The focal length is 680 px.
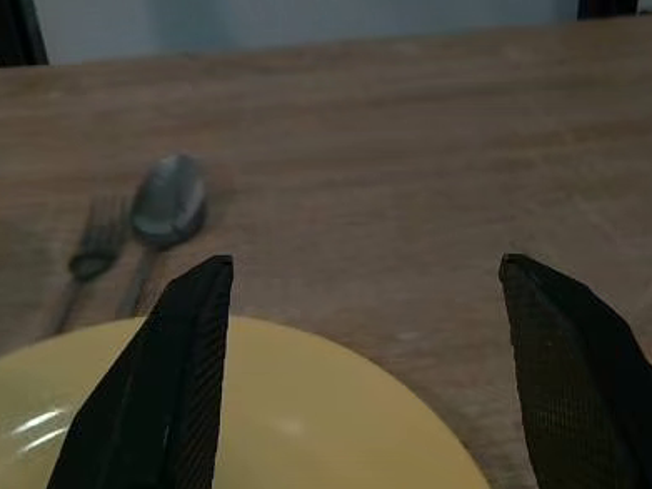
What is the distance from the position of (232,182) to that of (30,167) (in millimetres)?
131

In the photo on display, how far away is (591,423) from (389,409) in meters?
0.14

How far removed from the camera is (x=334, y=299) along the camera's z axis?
279mm

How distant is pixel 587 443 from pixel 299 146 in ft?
1.11

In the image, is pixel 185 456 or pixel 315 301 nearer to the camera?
pixel 185 456

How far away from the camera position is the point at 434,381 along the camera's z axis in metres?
0.24

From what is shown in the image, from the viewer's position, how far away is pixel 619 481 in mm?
72

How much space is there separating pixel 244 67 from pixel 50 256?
0.27 m

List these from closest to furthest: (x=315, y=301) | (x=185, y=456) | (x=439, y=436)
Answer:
(x=185, y=456) → (x=439, y=436) → (x=315, y=301)

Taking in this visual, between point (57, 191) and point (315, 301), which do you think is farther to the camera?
point (57, 191)

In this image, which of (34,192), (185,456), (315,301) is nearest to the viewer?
(185,456)

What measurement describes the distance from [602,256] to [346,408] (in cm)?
14.0

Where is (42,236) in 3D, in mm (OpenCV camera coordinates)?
(-142, -4, 333)

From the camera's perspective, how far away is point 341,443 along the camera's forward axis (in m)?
0.21

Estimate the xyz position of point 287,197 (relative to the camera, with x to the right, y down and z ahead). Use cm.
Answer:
(-2.0, -2.5, 35.2)

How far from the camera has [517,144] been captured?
1.275ft

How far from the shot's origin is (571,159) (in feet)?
1.21

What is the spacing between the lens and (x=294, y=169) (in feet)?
1.25

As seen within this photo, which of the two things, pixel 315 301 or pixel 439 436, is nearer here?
pixel 439 436

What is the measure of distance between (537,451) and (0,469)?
7.15 inches

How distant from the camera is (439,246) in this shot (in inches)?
12.06

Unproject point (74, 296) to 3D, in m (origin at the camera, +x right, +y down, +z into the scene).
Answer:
(-0.109, 0.022, 0.290)

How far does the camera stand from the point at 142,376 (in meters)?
0.08
